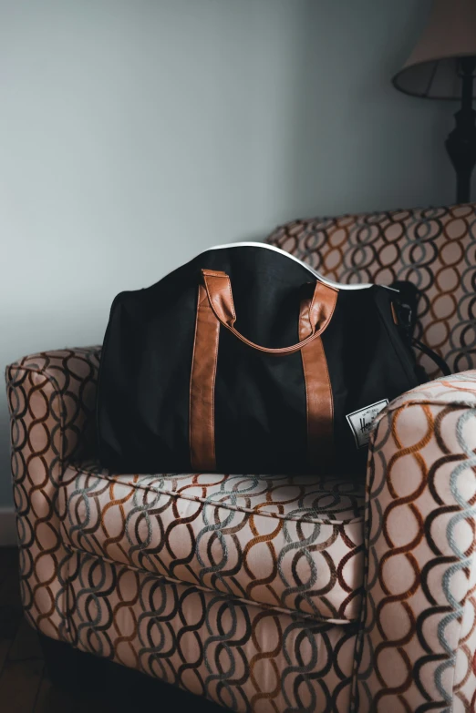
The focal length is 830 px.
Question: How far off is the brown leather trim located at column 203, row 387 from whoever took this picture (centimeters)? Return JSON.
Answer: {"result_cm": 127.3}

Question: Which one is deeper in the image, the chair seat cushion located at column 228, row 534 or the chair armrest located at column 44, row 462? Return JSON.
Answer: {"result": "chair armrest"}

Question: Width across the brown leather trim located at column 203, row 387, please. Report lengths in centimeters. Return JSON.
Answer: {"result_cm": 3.6}

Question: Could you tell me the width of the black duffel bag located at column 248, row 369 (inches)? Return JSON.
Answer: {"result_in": 19.0}

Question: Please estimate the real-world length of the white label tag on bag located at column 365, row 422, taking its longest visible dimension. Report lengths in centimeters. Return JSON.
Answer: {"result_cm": 7.9}

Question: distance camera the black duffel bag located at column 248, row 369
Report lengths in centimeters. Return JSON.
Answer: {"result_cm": 126.8}

